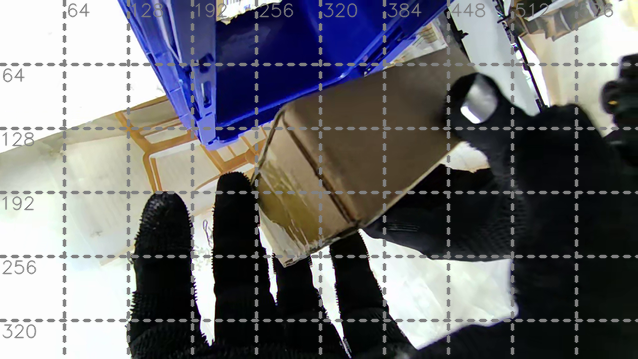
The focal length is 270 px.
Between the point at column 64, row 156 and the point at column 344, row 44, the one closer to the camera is the point at column 344, row 44.
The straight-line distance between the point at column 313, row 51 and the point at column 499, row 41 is seventy-five inches.
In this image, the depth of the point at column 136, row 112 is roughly twenty-six inches.
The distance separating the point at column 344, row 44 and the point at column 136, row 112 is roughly twenty-three inches.
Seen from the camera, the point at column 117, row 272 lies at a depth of twenty-one inches.
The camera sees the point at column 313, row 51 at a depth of twelve inches.
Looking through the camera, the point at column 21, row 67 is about ten inches away.
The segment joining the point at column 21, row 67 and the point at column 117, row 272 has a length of seventeen inches.
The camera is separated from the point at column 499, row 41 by sixty-five inches.
